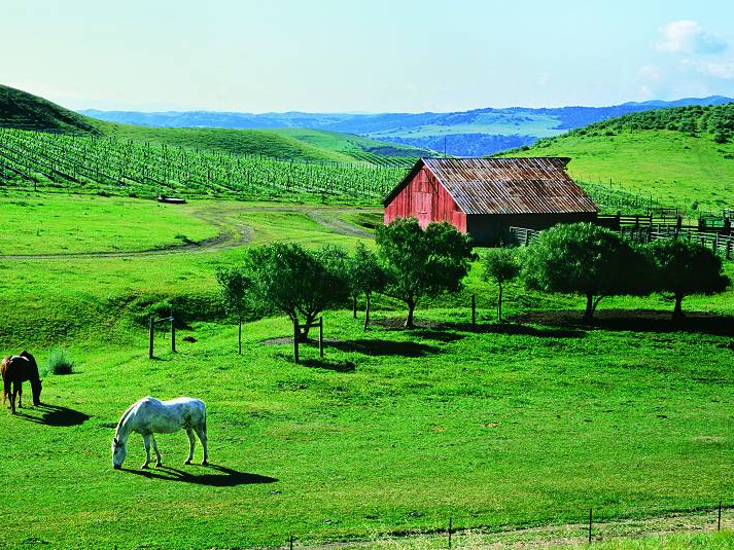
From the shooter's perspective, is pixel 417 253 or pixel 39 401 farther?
pixel 417 253

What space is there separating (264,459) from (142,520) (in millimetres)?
6639

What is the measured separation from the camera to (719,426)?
33843 millimetres

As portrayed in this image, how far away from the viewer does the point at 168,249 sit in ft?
254

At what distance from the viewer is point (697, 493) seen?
83.5ft

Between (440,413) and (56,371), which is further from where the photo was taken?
(56,371)

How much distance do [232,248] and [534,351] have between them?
1522 inches

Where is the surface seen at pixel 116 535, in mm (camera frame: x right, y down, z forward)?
(-5783, 6022, 20412)

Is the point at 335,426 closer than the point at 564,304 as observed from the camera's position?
Yes

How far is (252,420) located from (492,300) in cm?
3307

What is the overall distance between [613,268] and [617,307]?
6802 millimetres

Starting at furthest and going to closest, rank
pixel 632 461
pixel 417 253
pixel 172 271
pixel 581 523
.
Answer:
1. pixel 172 271
2. pixel 417 253
3. pixel 632 461
4. pixel 581 523

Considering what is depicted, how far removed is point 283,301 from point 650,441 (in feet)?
73.2

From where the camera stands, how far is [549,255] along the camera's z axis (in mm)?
56240

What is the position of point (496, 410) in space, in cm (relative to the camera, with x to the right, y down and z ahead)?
(520, 546, 3587)

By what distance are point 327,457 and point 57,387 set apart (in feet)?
49.7

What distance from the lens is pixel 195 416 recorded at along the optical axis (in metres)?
27.0

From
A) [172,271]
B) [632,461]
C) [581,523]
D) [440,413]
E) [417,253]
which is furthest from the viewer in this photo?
[172,271]

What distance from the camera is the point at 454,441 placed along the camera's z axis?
30.6m

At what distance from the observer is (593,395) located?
128 feet

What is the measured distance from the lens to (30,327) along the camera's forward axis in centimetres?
4935

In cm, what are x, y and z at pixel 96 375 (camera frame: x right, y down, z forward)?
(-1254, 467, 4086)

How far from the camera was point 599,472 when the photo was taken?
27.2 meters
